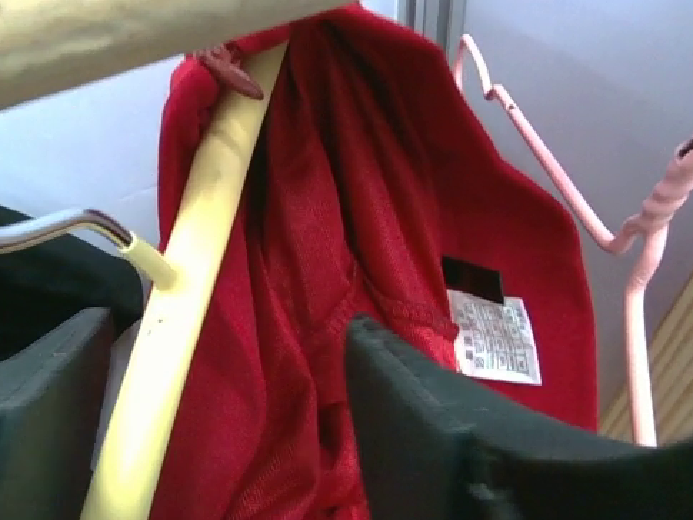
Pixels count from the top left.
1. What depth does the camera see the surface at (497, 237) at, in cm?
about 18.6 cm
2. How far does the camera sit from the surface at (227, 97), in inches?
about 5.1 in
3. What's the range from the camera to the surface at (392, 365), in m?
about 0.111 m
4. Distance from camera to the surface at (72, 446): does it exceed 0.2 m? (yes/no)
no
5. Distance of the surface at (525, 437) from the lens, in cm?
about 7.6 cm
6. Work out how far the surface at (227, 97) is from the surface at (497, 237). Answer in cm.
about 9.2 cm
